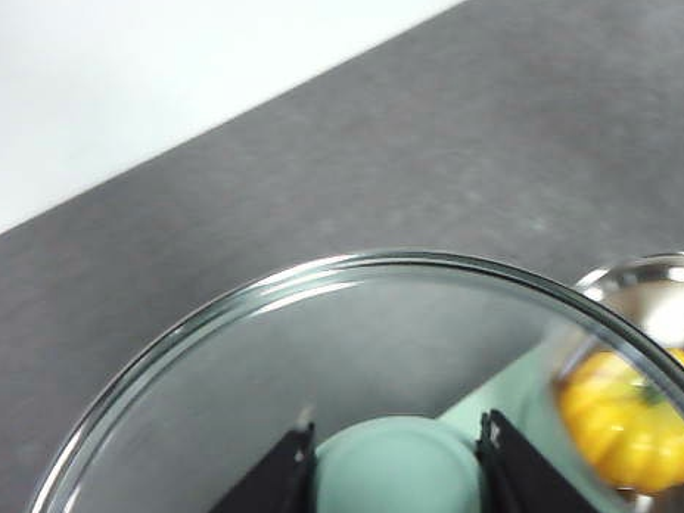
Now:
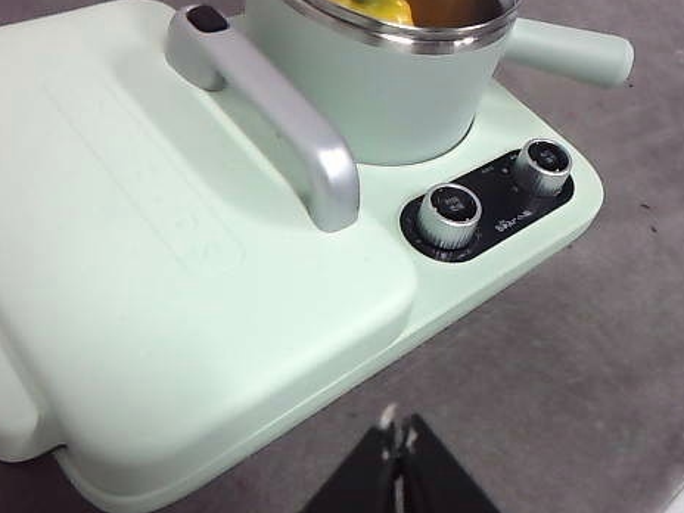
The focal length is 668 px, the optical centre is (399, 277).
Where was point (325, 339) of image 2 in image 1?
out of view
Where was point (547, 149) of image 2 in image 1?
out of view
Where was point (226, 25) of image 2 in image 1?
out of view
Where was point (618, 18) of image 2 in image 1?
out of view
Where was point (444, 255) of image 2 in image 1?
out of view
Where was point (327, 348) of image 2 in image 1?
out of view
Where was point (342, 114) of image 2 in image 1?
out of view
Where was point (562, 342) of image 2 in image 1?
out of view
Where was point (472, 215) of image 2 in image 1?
out of view
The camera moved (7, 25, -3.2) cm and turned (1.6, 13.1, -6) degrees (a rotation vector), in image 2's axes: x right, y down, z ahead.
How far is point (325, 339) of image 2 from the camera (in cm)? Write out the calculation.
In image 1: out of view, so can't triangulate
Estimated depth ≈ 28.1 cm
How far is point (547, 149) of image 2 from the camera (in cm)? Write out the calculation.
In image 1: out of view, so can't triangulate
Estimated depth ≈ 41.9 cm
